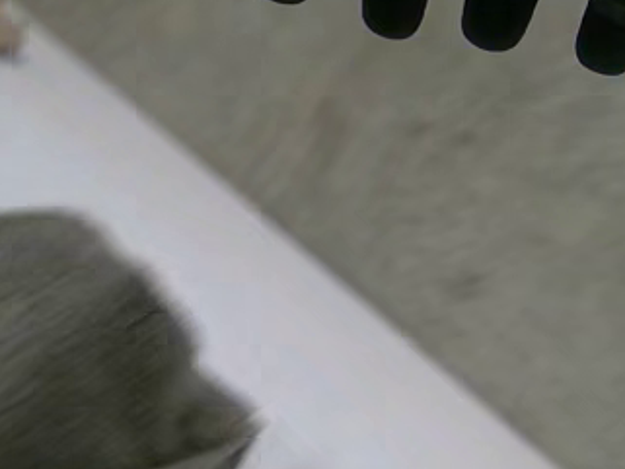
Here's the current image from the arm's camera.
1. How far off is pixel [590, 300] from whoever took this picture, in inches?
24.6 inches
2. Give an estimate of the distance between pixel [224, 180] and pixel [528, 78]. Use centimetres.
28.7 centimetres
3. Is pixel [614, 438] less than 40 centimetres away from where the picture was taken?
nope
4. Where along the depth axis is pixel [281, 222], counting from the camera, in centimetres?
72.6 centimetres
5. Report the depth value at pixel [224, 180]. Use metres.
0.744 metres
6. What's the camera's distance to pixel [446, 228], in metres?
0.666 metres
